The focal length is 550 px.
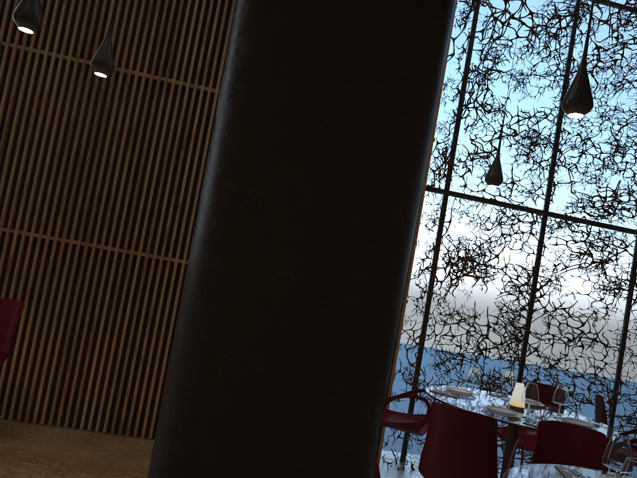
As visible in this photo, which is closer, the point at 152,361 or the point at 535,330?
the point at 152,361

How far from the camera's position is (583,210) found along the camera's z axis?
23.6ft

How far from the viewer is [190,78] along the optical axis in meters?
6.05

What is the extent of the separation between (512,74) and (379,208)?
7.22m

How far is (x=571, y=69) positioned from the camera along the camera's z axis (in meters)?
6.78

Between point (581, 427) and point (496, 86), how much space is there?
15.3 ft

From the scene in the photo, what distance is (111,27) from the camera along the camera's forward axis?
460 cm

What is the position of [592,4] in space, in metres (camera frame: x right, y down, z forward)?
(1.84, -1.67, 3.70)

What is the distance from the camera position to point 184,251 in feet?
19.8

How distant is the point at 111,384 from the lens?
5877 millimetres

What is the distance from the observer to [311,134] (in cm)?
62

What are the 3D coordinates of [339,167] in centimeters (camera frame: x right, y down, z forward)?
(2, -10, 62)

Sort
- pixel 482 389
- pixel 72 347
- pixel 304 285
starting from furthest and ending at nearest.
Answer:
1. pixel 482 389
2. pixel 72 347
3. pixel 304 285

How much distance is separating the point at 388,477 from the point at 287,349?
5.96 metres

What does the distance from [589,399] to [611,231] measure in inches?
86.4

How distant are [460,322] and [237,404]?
21.7 feet

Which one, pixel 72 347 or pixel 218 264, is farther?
pixel 72 347

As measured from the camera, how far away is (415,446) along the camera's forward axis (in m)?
6.77

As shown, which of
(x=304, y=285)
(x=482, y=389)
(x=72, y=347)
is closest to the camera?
(x=304, y=285)

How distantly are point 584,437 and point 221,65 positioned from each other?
5.01m

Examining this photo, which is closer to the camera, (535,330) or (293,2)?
(293,2)

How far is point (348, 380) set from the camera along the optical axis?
2.07 feet

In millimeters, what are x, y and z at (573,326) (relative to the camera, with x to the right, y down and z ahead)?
(3302, 938, 7131)
